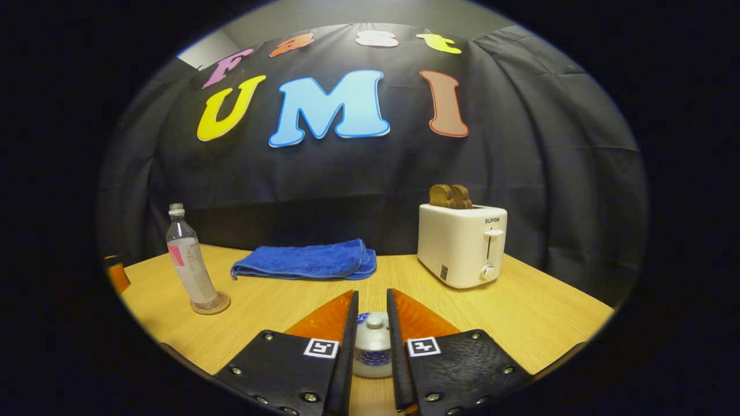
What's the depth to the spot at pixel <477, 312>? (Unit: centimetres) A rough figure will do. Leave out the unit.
22
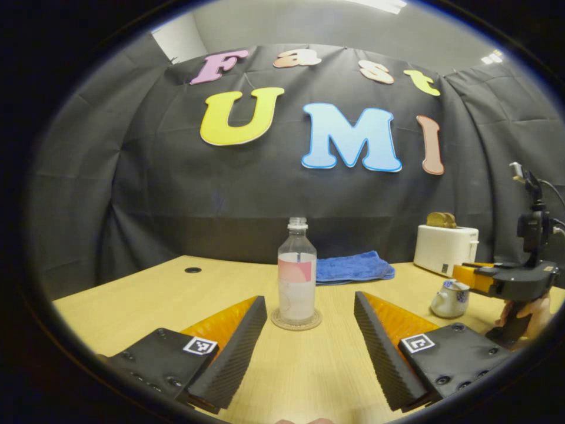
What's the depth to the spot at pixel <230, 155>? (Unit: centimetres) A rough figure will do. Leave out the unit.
68
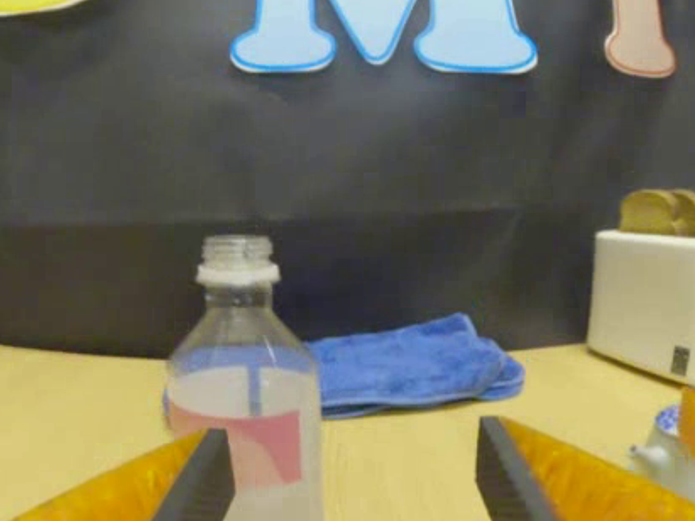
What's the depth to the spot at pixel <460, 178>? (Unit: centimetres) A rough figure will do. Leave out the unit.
64
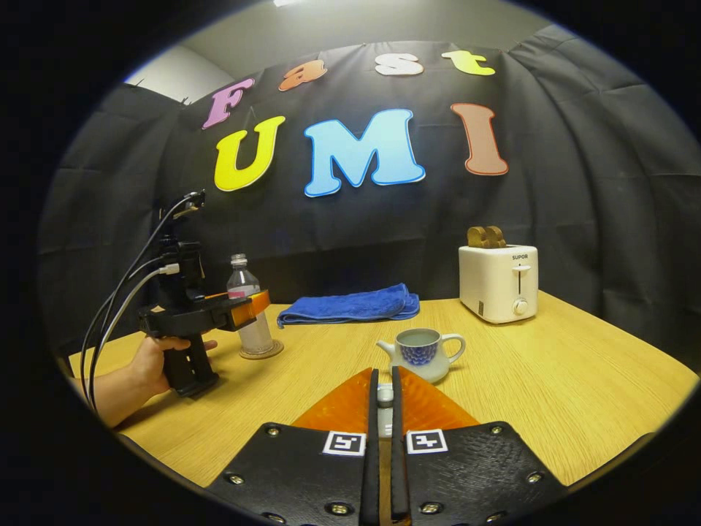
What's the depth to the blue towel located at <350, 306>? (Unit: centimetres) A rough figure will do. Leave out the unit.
57
